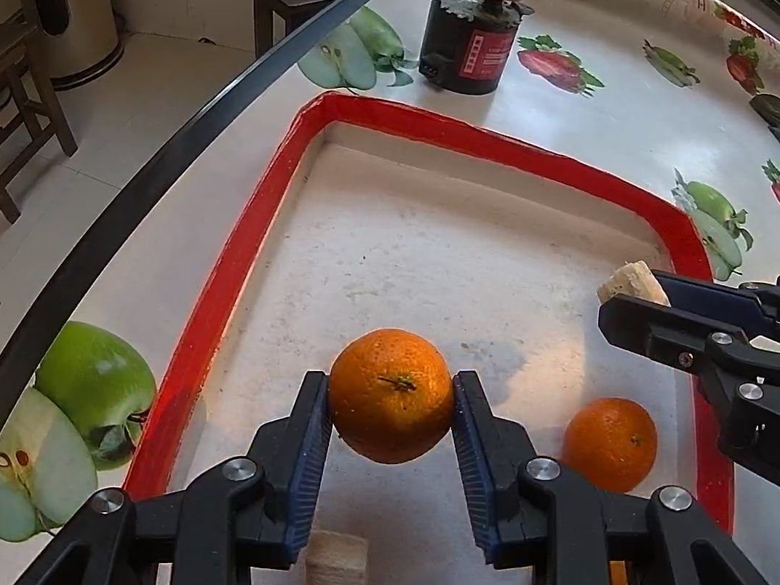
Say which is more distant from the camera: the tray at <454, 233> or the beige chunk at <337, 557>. Seen from the camera, of the tray at <454, 233> and the beige chunk at <337, 557> the further one is the tray.
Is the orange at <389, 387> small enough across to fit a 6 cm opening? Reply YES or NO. YES.
